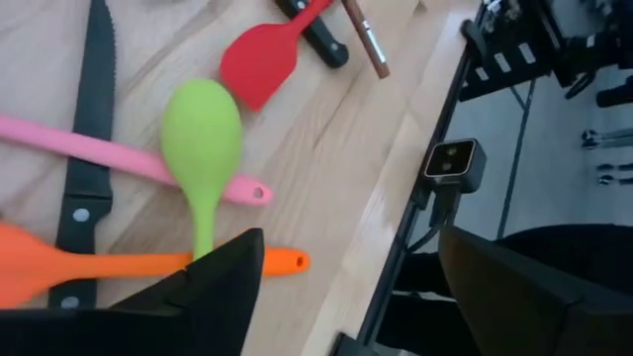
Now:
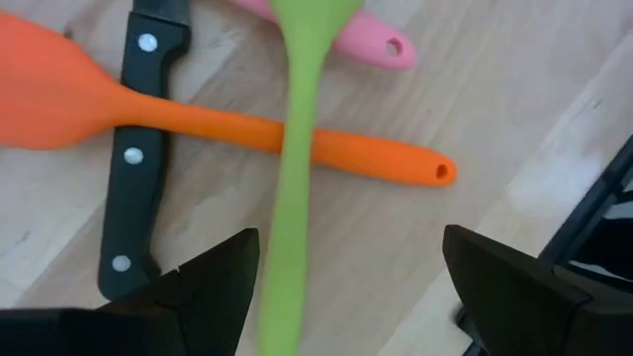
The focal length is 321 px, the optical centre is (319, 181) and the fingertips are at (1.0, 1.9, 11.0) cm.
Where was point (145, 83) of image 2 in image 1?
[78, 244]
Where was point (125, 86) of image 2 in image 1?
[60, 250]
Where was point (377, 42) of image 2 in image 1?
[247, 190]
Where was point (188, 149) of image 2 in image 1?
[110, 287]
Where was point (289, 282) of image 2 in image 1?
out of view
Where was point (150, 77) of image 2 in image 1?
[83, 239]
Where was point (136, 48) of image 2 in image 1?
[71, 220]
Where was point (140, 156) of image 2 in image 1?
[76, 302]
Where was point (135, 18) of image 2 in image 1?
[69, 198]
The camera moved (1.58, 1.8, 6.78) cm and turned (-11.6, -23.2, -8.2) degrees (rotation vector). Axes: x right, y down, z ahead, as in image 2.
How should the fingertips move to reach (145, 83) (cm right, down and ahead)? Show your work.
In image 1: (78, 244)
Lens distortion: small
Corrected for the turn = (78, 244) rotated by (11.6, 23.2, 8.2) degrees = (241, 152)
Disparity in x = 241 - 145 = 96 px
Pixels from centre = 241 - 319 = -78 px
Depth = (focal length * move right - pixels from centre * move ahead) / disparity = (321 * 1.58 - (-78) * 6.78) / 96 = (507.18 - (-528.84)) / 96 = 1036.02 / 96 = 10.8 cm
Right of the camera = (x - centre x) * depth / focal length = (145 - 319) * 10.8 / 321 = -5.9 cm
Down from the camera = (y - centre y) * depth / focal length = (83 - 181) * 10.8 / 321 = -3.3 cm
From the fingertips = (right, down, depth) - fingertips = (-5.9, -3.3, 10.8) - (1.0, 1.9, 11.0) = (-6.9, -5.2, -0.2) cm
Would the fingertips close on that exact spot? no
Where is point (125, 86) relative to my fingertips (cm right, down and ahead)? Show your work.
In image 1: (60, 250)
Lens distortion: small
Corrected for the turn = (60, 250) rotated by (11.6, 23.2, 8.2) degrees = (229, 155)
Disparity in x = 229 - 125 = 104 px
Pixels from centre = 229 - 319 = -90 px
Depth = (focal length * move right - pixels from centre * move ahead) / disparity = (321 * 1.58 - (-90) * 6.78) / 104 = (507.18 - (-610.2)) / 104 = 1117.38 / 104 = 10.7 cm
Right of the camera = (x - centre x) * depth / focal length = (125 - 319) * 10.7 / 321 = -6.5 cm
Down from the camera = (y - centre y) * depth / focal length = (86 - 181) * 10.7 / 321 = -3.2 cm
From the fingertips = (right, down, depth) - fingertips = (-6.5, -3.2, 10.7) - (1.0, 1.9, 11.0) = (-7.5, -5.1, -0.3) cm
Would the fingertips close on that exact spot? no
